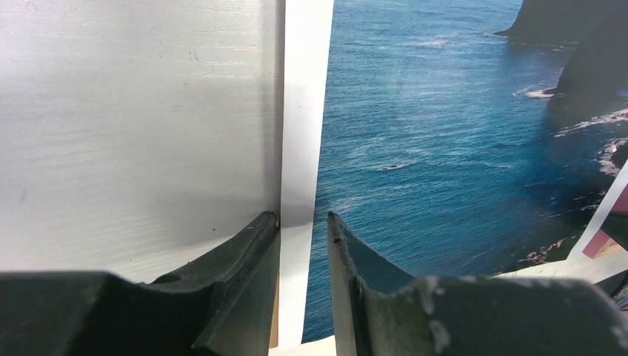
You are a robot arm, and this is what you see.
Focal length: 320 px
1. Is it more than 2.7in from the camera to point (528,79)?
yes
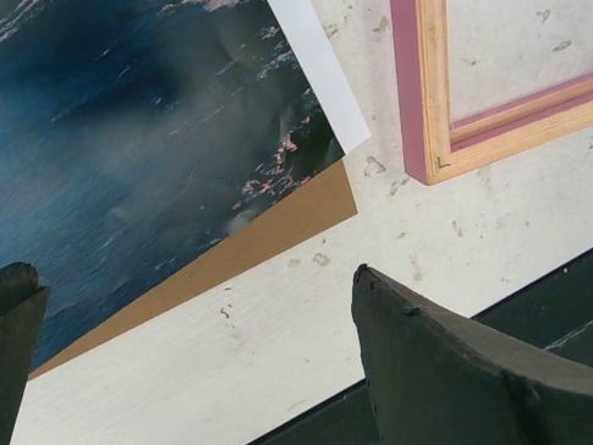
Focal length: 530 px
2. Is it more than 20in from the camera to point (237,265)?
no
